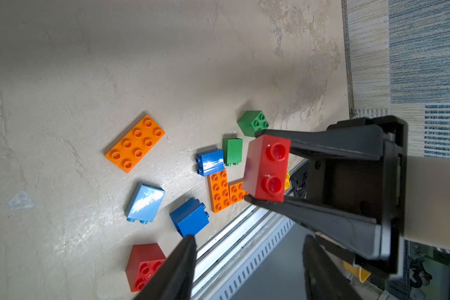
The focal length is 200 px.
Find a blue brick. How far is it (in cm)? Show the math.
Position in the image: (191, 217)
Opposite edges: (181, 205), (200, 230)
Size in pixels = sqrt((200 - 181)^2 + (230 - 205)^2) = 31 px
Physical size: about 4.2 cm
Distance from the camera = focal length * physical size / size in pixels = 200 * 4.2 / 31 = 27.1 cm
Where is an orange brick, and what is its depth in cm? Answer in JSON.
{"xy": [134, 146], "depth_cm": 23.2}
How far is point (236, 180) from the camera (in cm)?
34.7
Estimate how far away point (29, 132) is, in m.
0.18
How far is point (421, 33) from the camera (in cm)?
50.8
